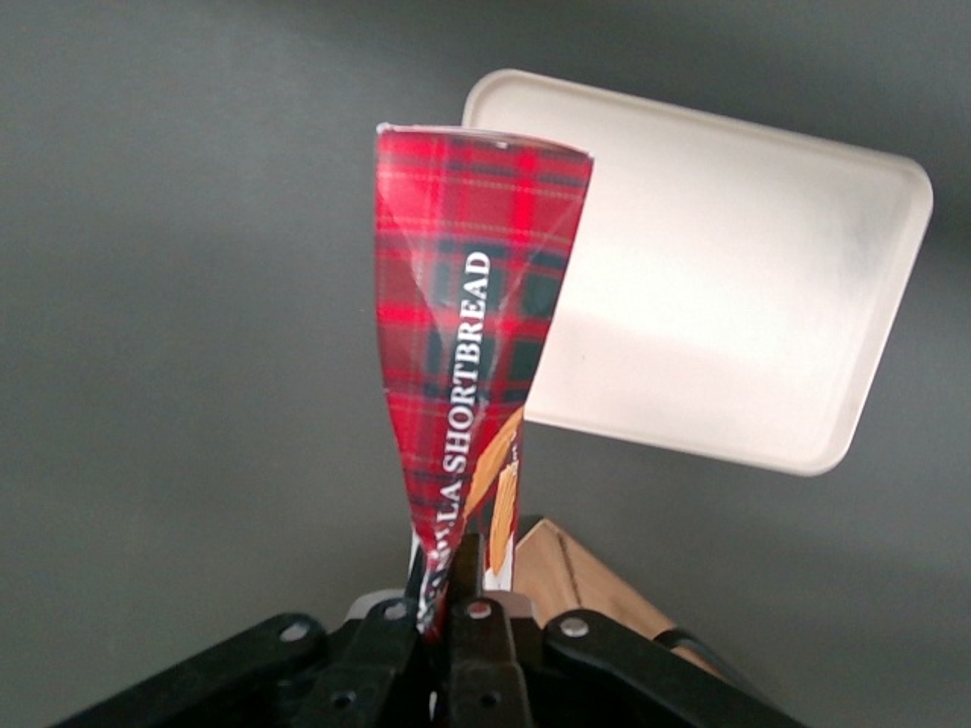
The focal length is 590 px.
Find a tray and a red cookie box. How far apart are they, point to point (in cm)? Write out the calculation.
Tray: pixel (729, 273), depth ≈ 48.3 cm
Red cookie box: pixel (468, 326), depth ≈ 10.6 cm
Difference across the image ≈ 21.3 cm
Depth difference = 48.3 - 10.6 = 37.7 cm
Distance = √(difference across the image² + depth difference²) = √(21.3² + 37.7²) = 43.3 cm
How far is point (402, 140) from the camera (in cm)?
10.2
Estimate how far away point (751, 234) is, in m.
0.48
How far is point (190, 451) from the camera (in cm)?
51.0
